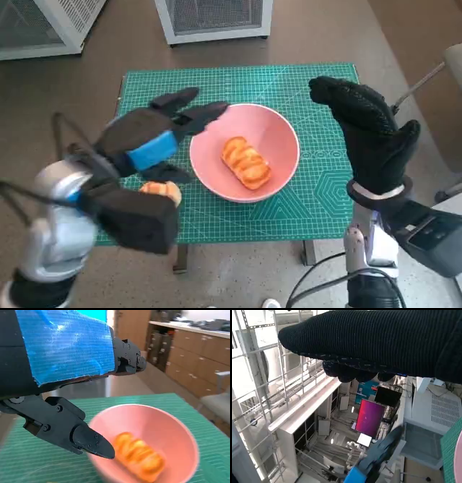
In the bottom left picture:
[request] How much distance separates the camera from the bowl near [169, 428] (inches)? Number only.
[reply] 12.2
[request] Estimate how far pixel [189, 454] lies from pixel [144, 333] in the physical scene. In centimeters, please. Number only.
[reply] 366.1
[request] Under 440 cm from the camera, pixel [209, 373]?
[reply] yes
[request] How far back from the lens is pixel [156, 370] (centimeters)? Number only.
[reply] 288.4
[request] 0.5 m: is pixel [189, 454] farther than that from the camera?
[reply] no
